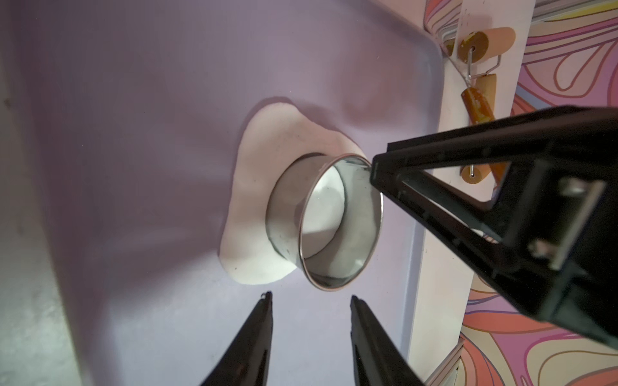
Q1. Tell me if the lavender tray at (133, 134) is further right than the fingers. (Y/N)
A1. N

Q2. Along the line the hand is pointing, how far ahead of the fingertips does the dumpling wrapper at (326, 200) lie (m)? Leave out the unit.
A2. 0.071

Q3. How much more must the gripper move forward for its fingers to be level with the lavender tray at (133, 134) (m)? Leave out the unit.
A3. 0.023

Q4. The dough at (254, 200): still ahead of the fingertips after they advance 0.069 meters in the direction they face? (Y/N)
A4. N

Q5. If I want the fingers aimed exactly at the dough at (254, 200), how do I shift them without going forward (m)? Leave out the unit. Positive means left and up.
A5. [0.031, 0.028]

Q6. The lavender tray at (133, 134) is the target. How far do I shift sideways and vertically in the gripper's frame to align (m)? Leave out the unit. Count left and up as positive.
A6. [0.069, 0.068]

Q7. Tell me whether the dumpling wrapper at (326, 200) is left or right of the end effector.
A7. right

